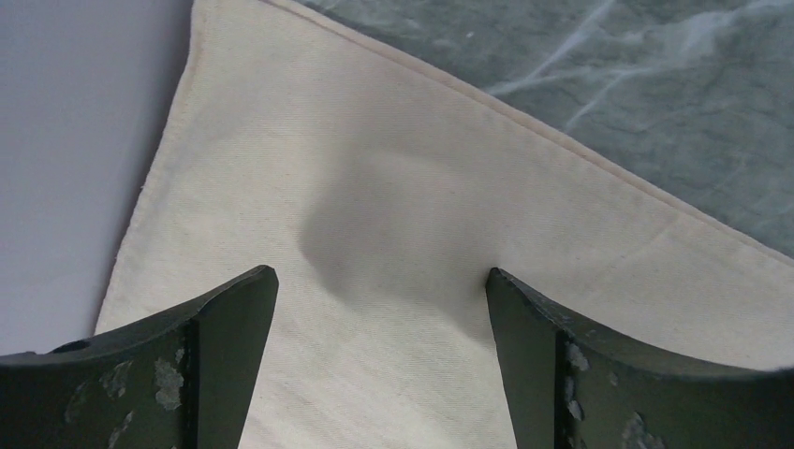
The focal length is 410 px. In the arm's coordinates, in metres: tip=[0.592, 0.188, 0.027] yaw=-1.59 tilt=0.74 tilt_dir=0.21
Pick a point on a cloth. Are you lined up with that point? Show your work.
Cloth: pixel (348, 172)
Where the gripper would land, going straight down: (386, 266)
Error right in the image ≈ -0.015 m
Error up in the image ≈ 0.037 m
Image right, in the arm's axes = (cos(yaw), sin(yaw)) = (cos(-1.59), sin(-1.59)) = (-0.019, -1.000)
Image up, in the arm's axes = (-sin(yaw), cos(yaw)) = (1.000, -0.019)
Move = error right * image right + error up * image up = -0.015 * (-0.019, -1.000) + 0.037 * (1.000, -0.019) = (0.037, 0.014) m
New position = tip + move = (0.592, 0.188) + (0.037, 0.014) = (0.629, 0.202) m
Length of the move = sqrt(0.037^2 + 0.014^2) = 0.040 m
Lined up (within 0.02 m)? 0.040 >= 0.02, so no
